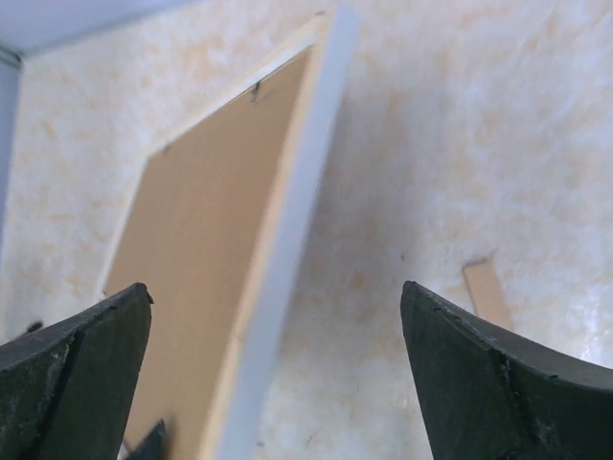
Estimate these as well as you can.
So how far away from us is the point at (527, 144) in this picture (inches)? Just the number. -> 16.9
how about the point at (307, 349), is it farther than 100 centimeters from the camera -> No
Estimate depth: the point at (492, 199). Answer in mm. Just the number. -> 434
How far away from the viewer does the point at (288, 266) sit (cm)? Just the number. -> 22.6
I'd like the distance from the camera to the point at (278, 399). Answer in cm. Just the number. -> 49.1
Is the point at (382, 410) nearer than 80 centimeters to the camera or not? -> Yes
